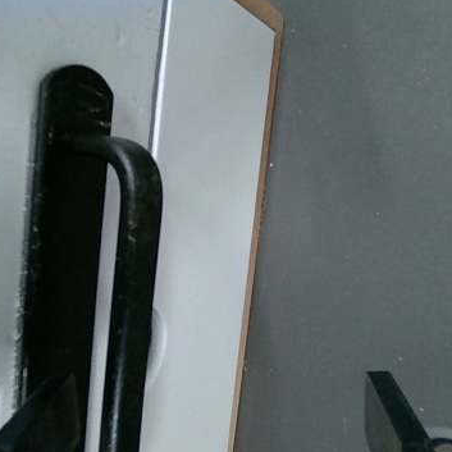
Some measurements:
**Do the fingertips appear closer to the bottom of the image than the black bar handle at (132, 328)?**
yes

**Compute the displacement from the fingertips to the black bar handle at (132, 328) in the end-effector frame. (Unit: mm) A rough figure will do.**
26 mm left / 30 mm up / 13 mm back

